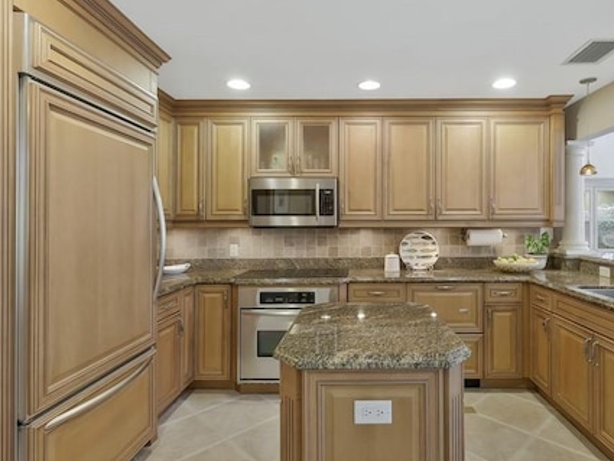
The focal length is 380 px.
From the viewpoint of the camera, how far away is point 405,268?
369 cm

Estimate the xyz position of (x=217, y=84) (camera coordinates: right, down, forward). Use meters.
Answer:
(-0.71, -1.20, 3.23)

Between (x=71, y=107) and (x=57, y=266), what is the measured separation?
2.24ft

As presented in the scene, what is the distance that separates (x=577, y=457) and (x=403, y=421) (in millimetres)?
1687

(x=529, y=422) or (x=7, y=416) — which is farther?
(x=529, y=422)

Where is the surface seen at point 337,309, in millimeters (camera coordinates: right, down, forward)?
(168, 403, 1933)

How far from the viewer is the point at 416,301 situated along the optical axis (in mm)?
3146

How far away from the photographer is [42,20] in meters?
1.70

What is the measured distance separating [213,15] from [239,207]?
1.82m

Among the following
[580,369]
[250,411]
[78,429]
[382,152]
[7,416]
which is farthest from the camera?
[382,152]

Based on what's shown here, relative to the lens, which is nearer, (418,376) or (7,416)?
(418,376)

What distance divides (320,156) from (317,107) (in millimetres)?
456

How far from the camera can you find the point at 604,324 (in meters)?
2.02

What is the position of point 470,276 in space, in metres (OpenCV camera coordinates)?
(1.42, 0.40, 3.12)

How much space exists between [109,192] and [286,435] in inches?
57.4

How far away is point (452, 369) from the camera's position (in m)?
1.28

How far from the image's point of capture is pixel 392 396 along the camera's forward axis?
4.14 feet

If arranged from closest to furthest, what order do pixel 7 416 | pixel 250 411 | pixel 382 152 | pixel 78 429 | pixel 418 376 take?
pixel 418 376
pixel 7 416
pixel 78 429
pixel 250 411
pixel 382 152

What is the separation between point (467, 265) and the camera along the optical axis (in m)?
3.68

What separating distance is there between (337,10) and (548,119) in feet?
8.09

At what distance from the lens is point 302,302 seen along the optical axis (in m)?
3.18

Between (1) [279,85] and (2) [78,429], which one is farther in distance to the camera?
(1) [279,85]

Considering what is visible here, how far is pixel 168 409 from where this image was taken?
3.04 m
